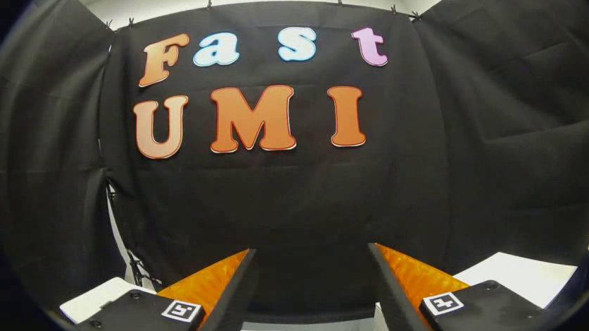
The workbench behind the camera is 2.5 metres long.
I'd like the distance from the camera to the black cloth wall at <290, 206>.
108.8 centimetres
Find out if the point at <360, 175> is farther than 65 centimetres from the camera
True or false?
true
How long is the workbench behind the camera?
The workbench is 2.5 metres long.
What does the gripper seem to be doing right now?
Nothing yet, just held open
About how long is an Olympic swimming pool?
An Olympic swimming pool is 50 metres long.
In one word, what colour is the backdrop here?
Black
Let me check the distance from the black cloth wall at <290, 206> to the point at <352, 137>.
48.7 centimetres
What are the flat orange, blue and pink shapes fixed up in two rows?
They are decorative cut-out letters.
